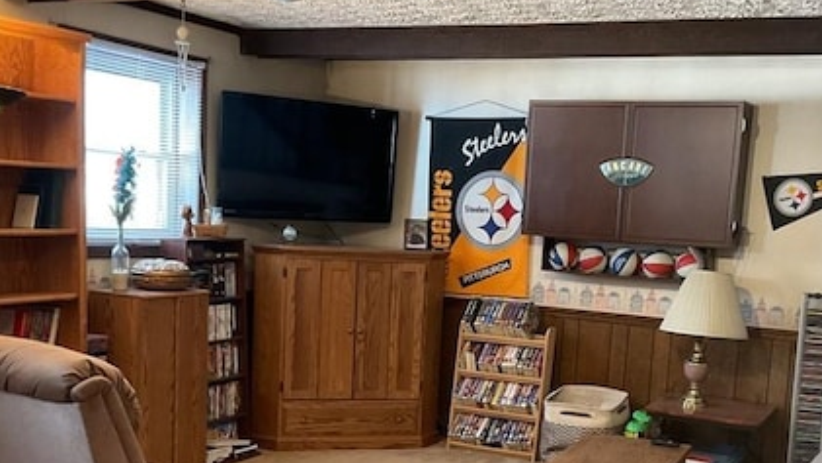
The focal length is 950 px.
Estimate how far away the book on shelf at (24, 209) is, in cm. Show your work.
Edges: (25, 192), (25, 229)
Real size ≈ 16.9 cm
Size in pixels = 229 − 192 = 37 px
Depth = focal length × real size / size in pixels = 950 × 16.9 / 37 = 433.9 cm
